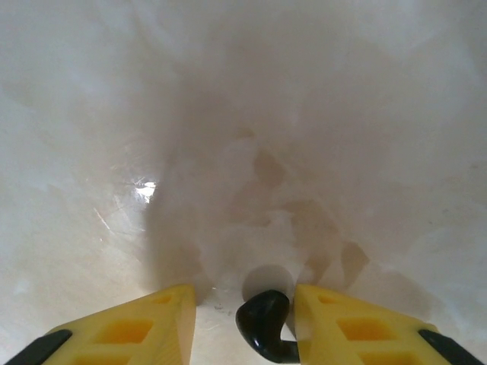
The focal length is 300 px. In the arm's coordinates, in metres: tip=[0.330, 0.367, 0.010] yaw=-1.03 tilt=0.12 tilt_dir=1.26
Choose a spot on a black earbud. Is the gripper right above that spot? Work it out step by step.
Black earbud: pixel (262, 321)
Going straight down, the gripper lands at: (245, 298)
Offset right in the picture ≈ 0.005 m
Offset up in the picture ≈ -0.002 m
Picture right, in the arm's axes = (cos(yaw), sin(yaw)) = (cos(-1.03), sin(-1.03)) = (0.515, -0.857)
Picture up, in the arm's axes = (-sin(yaw), cos(yaw)) = (0.857, 0.515)
Move = offset right × picture right + offset up × picture up = 0.005 × (0.515, -0.857) + (-0.002) × (0.857, 0.515) = (0.001, -0.005) m
Target = tip + move = (0.330, 0.367) + (0.001, -0.005) = (0.331, 0.362) m
Length of the move = √(0.001² + (-0.005)²) = 0.005 m
Lined up (within 0.02 m)? 0.005 < 0.02, so yes
